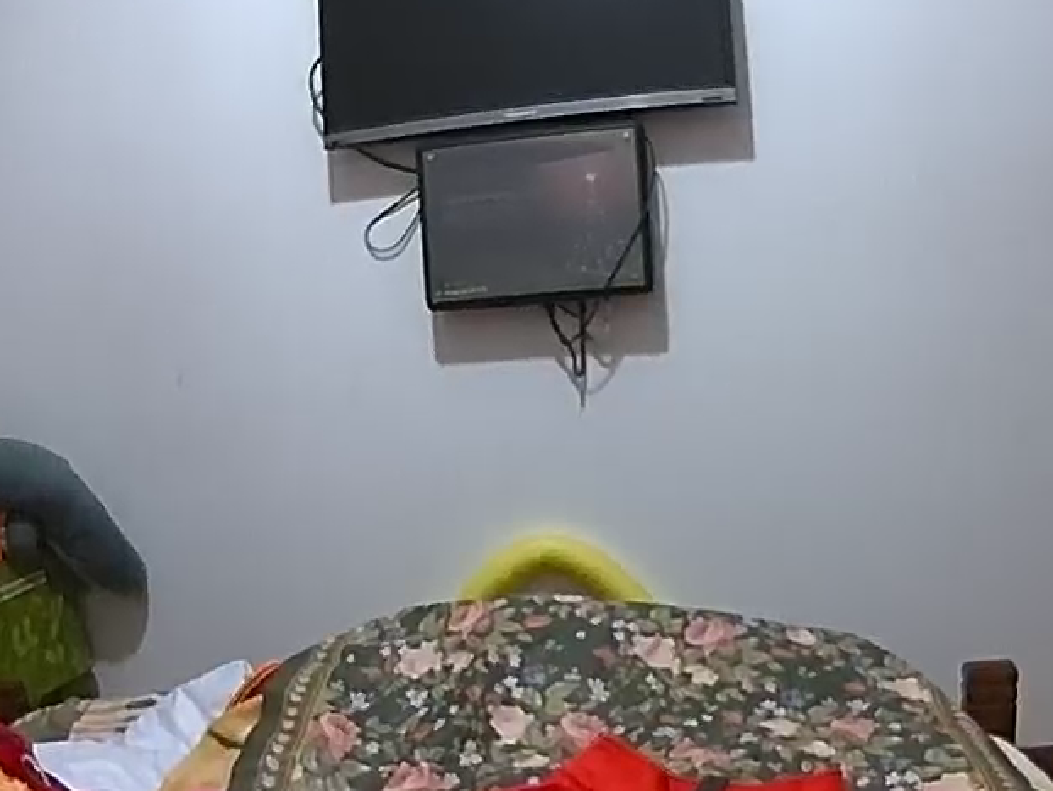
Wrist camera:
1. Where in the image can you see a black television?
<530, 7>
